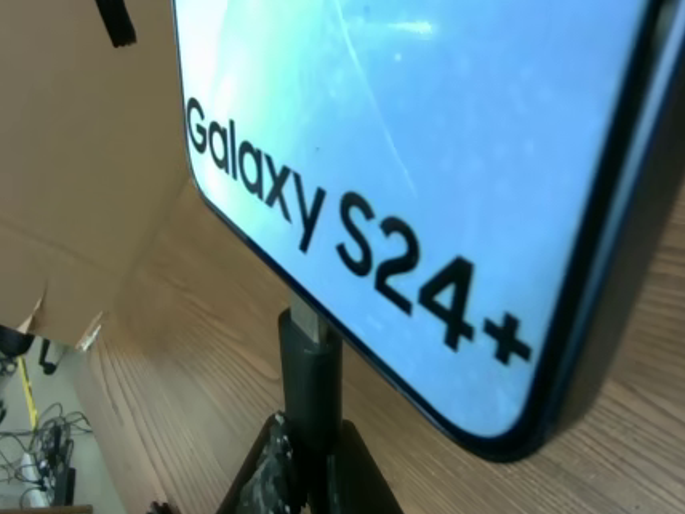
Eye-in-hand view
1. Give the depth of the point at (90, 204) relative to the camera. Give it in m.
About 0.840 meters.
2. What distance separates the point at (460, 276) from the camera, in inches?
The point at (460, 276) sits about 1.8 inches away.
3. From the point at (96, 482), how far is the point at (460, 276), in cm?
approx 281.2 centimeters
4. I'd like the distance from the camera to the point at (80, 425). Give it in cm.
Somewhere near 271.6 centimeters.
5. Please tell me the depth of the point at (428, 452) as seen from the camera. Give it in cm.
About 43.0 centimeters from the camera.
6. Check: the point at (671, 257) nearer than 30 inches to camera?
Yep.
